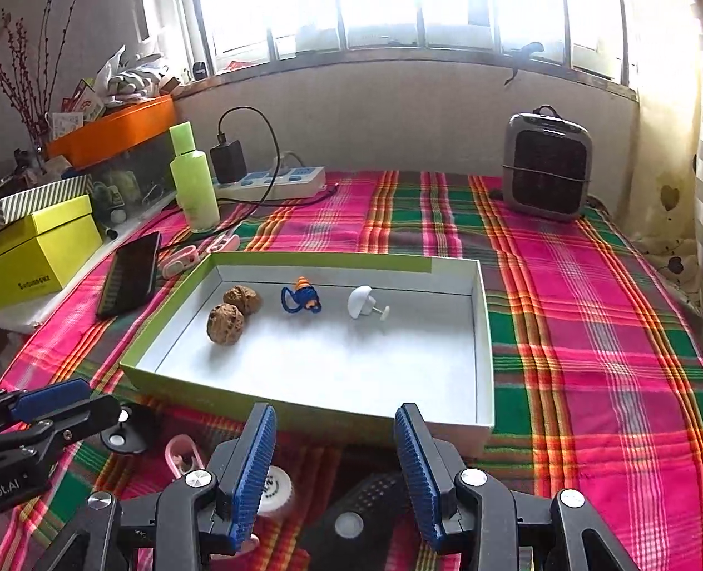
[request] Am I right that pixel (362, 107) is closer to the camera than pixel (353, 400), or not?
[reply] Nope.
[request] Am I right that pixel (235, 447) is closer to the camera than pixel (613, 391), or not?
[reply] Yep.
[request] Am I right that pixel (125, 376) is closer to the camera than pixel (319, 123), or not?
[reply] Yep.
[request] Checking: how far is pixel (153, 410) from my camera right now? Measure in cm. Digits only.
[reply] 20.3
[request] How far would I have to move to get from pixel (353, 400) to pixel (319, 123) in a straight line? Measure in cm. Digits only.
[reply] 56.0
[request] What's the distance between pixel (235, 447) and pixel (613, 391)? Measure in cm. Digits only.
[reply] 24.3
